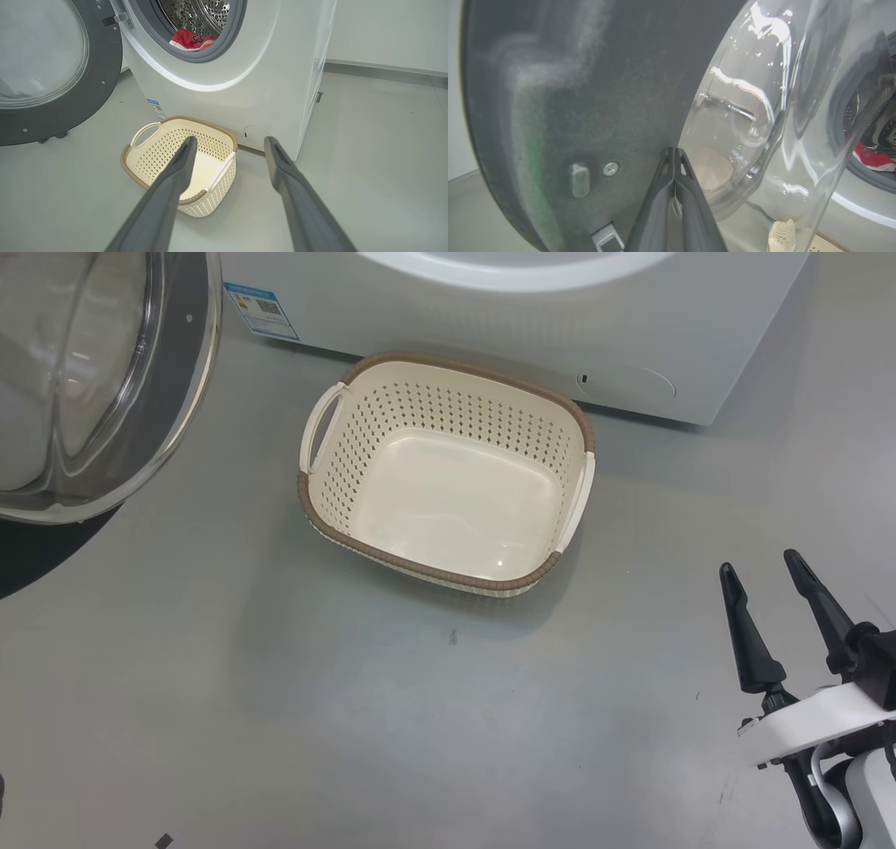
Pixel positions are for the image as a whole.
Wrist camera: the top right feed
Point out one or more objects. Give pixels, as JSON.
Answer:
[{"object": "washing machine door", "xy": [570, 87]}]

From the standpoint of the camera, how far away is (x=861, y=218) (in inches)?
15.35

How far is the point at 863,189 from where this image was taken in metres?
0.373

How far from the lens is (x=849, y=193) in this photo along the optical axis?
0.392 meters

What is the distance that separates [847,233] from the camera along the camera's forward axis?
1.307 feet
